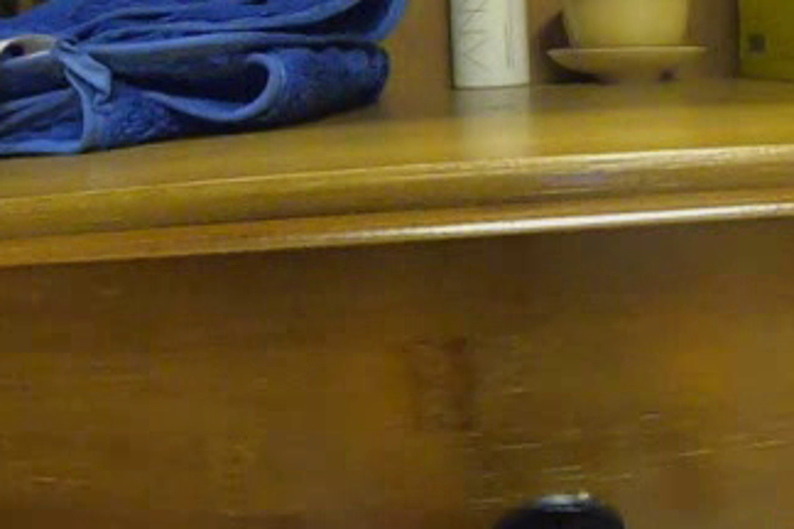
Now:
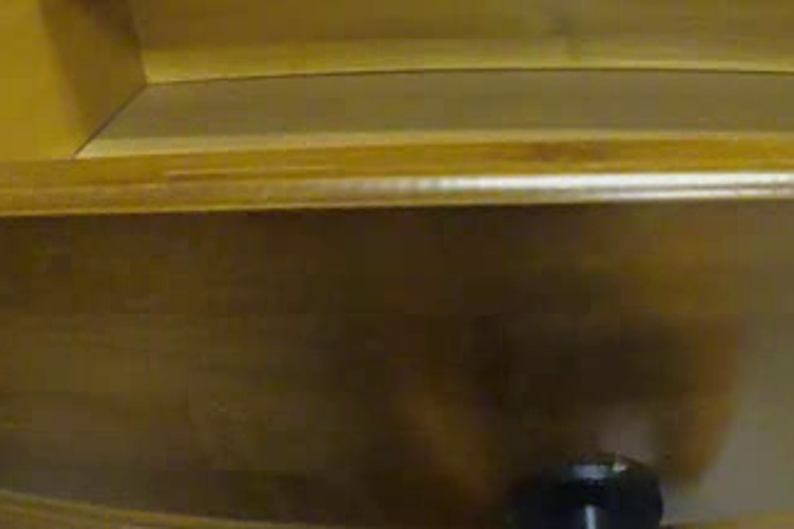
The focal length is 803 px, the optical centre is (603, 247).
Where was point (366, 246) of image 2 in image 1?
moved
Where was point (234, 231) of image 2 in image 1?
moved
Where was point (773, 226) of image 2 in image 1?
moved
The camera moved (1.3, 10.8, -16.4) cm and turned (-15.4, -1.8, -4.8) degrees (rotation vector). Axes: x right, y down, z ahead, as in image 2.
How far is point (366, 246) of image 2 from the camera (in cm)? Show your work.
In image 1: it moved, so can't triangulate
Depth ≈ 11.3 cm
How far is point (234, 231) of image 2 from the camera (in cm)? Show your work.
In image 1: it moved, so can't triangulate
Depth ≈ 11.0 cm
